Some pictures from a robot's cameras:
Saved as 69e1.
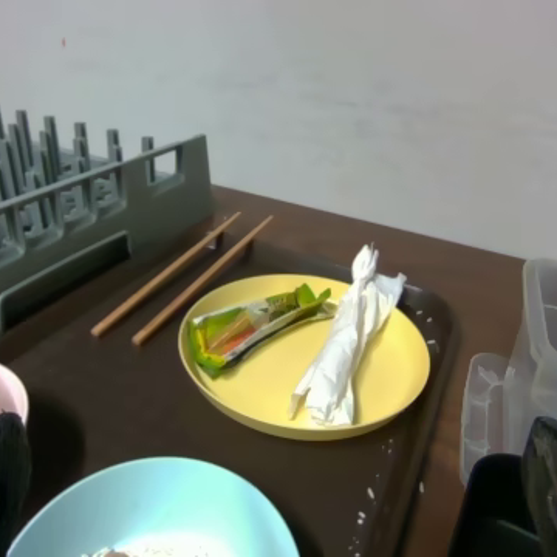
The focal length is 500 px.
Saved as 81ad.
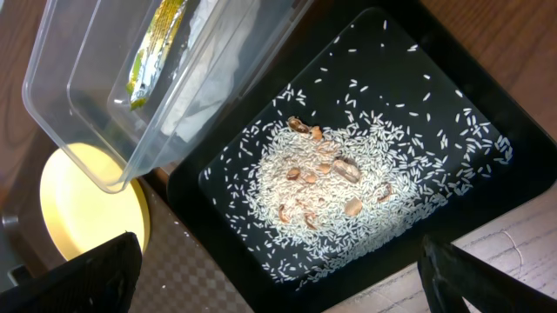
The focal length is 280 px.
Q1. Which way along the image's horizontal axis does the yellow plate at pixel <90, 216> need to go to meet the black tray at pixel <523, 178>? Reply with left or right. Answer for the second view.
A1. Right

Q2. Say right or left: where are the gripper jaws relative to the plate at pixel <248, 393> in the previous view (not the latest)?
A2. Right

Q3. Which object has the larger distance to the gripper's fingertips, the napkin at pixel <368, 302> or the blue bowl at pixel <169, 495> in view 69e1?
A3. The napkin

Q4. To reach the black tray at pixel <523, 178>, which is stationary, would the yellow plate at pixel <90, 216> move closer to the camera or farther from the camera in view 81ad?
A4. Closer

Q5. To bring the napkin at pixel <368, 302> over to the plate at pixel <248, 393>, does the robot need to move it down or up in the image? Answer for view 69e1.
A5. Down

